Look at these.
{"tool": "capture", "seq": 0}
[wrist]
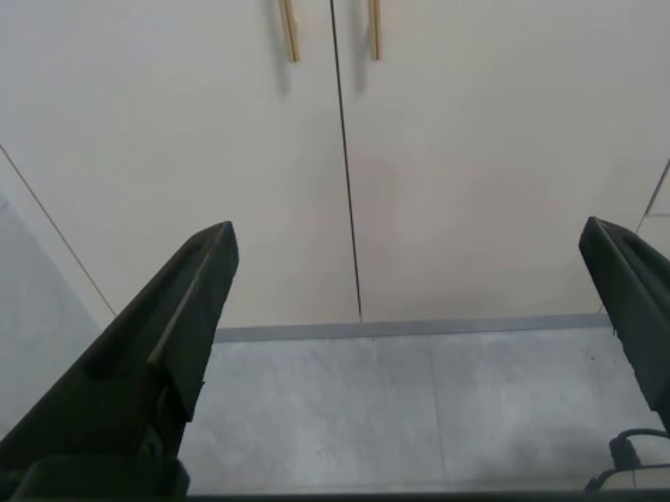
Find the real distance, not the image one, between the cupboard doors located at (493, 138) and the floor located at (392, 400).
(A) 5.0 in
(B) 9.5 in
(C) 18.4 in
(C) 18.4 in
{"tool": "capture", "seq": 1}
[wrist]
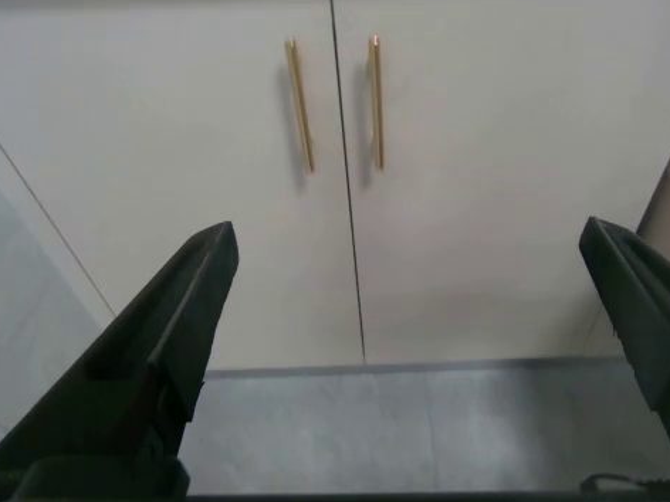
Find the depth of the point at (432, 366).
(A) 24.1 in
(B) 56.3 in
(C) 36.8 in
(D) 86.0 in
(C) 36.8 in
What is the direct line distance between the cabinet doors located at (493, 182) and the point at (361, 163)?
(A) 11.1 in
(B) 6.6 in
(B) 6.6 in
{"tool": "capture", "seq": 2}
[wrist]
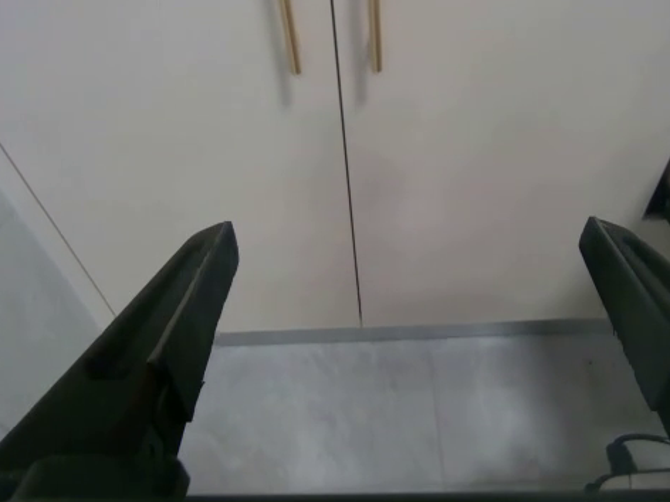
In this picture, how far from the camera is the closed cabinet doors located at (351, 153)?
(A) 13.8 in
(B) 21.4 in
(B) 21.4 in
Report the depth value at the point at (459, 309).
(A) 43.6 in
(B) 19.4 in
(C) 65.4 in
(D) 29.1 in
(D) 29.1 in
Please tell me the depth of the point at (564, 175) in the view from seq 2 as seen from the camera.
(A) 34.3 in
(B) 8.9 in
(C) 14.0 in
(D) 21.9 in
(D) 21.9 in
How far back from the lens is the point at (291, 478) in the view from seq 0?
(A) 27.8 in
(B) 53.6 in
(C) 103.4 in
(A) 27.8 in
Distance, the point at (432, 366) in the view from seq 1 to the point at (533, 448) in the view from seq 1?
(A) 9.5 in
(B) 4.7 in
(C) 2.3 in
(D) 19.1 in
(A) 9.5 in
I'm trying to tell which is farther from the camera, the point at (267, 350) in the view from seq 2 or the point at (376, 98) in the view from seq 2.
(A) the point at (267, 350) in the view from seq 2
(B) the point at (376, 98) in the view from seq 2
(A) the point at (267, 350) in the view from seq 2
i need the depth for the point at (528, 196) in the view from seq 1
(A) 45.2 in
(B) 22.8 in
(B) 22.8 in
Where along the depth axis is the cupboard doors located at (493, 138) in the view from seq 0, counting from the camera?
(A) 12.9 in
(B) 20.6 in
(B) 20.6 in
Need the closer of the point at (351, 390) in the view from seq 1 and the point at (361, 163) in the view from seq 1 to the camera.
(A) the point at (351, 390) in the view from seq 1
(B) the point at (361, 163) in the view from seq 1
(B) the point at (361, 163) in the view from seq 1
